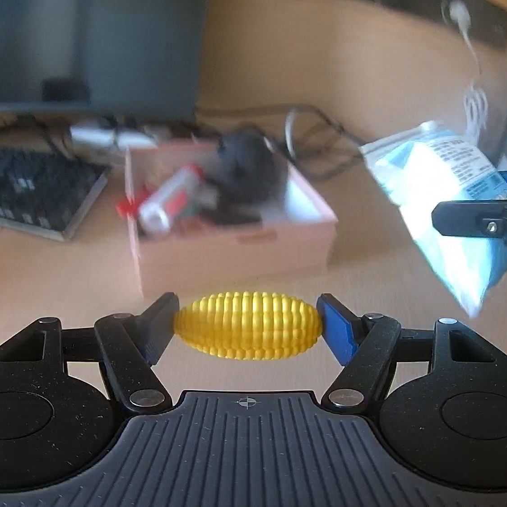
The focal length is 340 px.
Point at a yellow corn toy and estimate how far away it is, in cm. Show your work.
Location: (248, 325)
Edge pixels: (247, 291), (247, 360)
Apparent span = 360 − 291 = 69 px
True span ≈ 2.7 cm
Depth = focal length × true span ÷ apparent span = 340 × 2.7 ÷ 69 = 13.3 cm
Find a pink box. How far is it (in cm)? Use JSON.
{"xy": [245, 245], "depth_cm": 30.3}
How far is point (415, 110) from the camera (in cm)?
53.6
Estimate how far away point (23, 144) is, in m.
0.51
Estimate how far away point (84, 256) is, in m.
0.33
